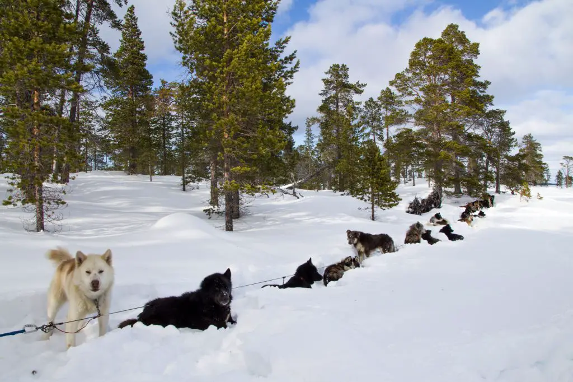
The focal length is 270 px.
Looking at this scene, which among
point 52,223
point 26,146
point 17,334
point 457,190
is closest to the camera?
point 17,334

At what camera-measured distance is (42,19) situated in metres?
9.96

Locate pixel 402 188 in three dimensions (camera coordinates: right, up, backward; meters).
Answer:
(14.15, 0.31, -33.34)

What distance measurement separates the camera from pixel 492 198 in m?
21.2

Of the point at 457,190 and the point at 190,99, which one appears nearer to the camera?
the point at 190,99

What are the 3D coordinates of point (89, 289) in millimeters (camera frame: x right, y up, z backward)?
(-2458, -1224, -3410)

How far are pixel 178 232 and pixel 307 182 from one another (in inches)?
1447

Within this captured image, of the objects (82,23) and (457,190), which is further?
(457,190)

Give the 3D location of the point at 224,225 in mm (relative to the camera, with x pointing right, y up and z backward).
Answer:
(-3089, -1704, -13547)

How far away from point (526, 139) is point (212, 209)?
5666 centimetres

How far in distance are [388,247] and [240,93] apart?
8.21m

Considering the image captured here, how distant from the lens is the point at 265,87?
14.1 meters

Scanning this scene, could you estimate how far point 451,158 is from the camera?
71.1 feet

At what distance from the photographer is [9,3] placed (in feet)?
30.8

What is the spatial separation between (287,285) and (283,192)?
27.5 feet

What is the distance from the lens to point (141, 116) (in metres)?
28.8

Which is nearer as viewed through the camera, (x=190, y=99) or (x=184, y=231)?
(x=184, y=231)

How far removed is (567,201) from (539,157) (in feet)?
127

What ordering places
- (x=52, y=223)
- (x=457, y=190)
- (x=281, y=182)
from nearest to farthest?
(x=52, y=223), (x=281, y=182), (x=457, y=190)

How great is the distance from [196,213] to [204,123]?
6.01 meters

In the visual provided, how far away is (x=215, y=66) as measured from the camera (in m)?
12.2

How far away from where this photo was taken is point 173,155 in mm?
35312

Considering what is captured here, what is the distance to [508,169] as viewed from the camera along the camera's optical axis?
97.2 feet
